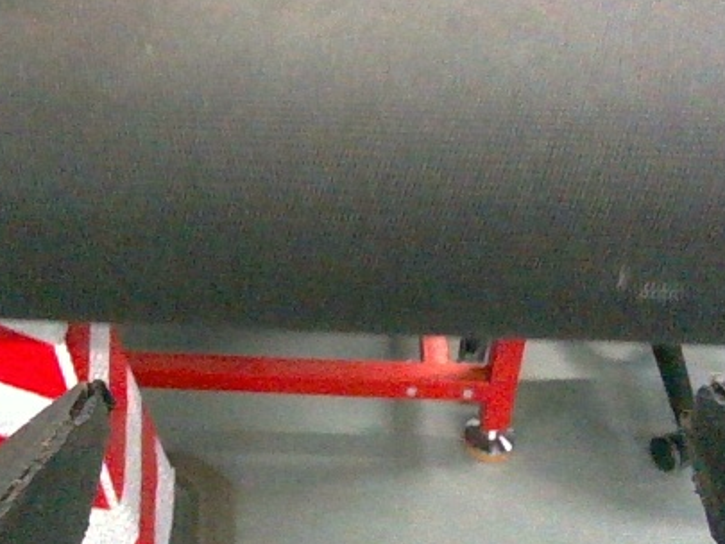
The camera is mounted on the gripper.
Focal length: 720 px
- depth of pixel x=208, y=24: 25.7 centimetres
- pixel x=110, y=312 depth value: 21.9 centimetres
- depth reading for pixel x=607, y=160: 20.6 centimetres
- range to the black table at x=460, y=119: 20.8 centimetres
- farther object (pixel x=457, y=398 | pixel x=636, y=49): Pixel x=457, y=398
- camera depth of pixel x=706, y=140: 20.8 centimetres
